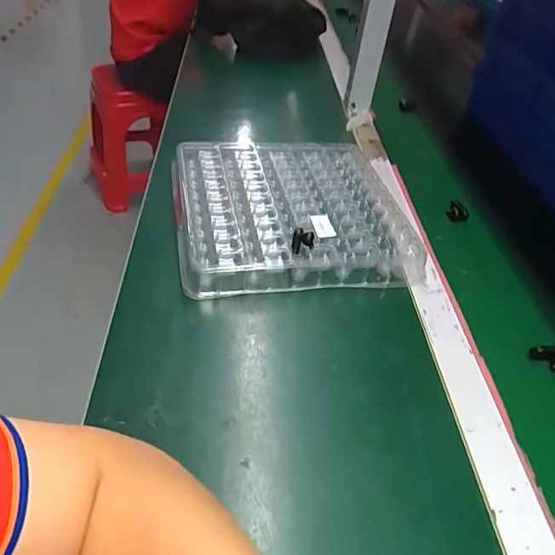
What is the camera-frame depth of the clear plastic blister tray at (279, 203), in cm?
59.6
